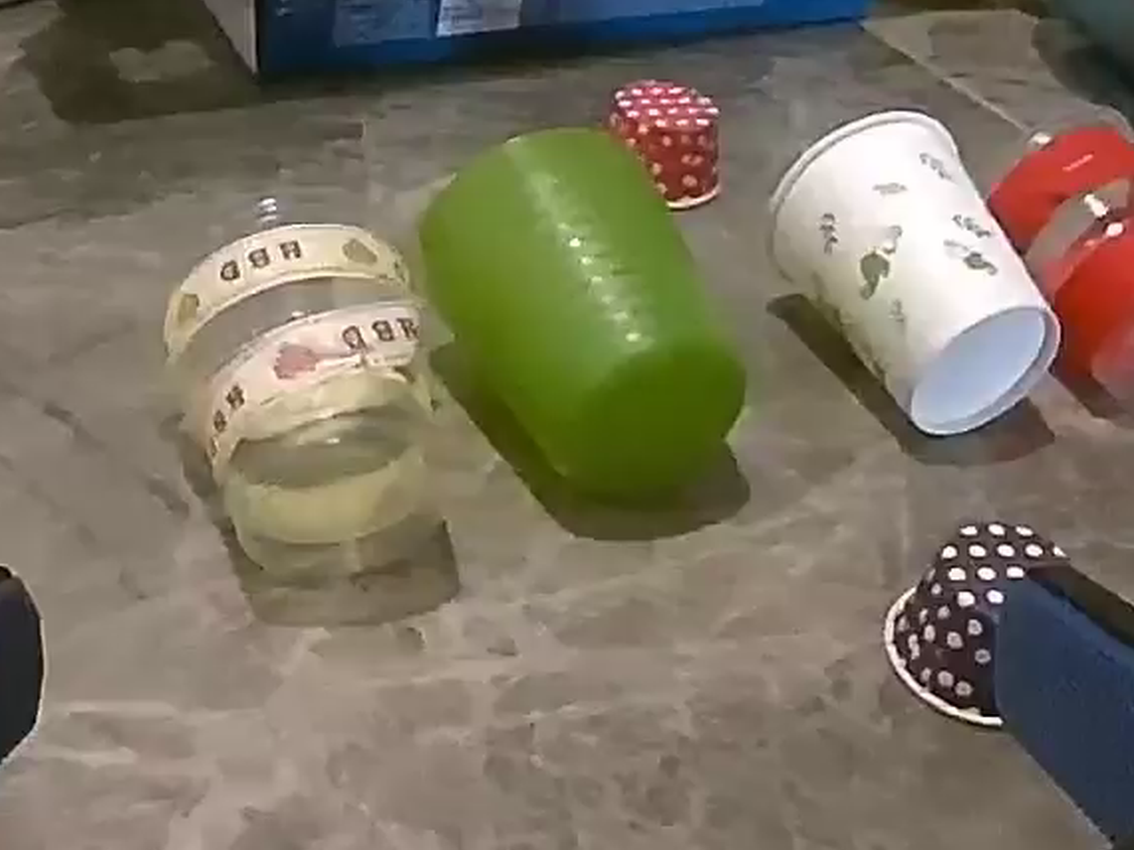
the white paper cup at (884, 235) - width (m): 0.055
est. length of the green plastic cup at (565, 279) (m): 0.103
length estimate for the white paper cup at (884, 235) (m): 0.099
the green plastic cup at (565, 279) width across (m): 0.065
depth of the green plastic cup at (565, 279) (m): 0.378
the white paper cup at (884, 235) / the green plastic cup at (565, 279) distance (m): 0.105
